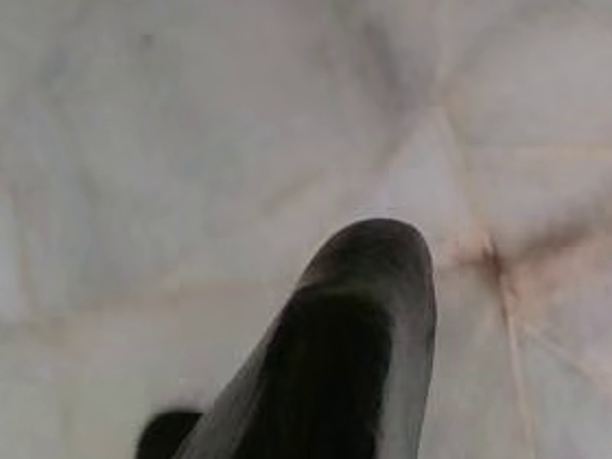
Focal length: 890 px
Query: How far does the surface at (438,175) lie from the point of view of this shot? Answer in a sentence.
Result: Along the camera's viewing axis, the surface at (438,175) is 0.710 meters out.
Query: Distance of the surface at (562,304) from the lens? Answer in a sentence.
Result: From the viewpoint of this photo, the surface at (562,304) is 0.658 meters away.
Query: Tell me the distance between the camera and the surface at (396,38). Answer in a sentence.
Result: The surface at (396,38) has a depth from the camera of 0.751 meters.
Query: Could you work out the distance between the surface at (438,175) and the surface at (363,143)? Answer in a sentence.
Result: The distance from the surface at (438,175) to the surface at (363,143) is 0.071 meters.
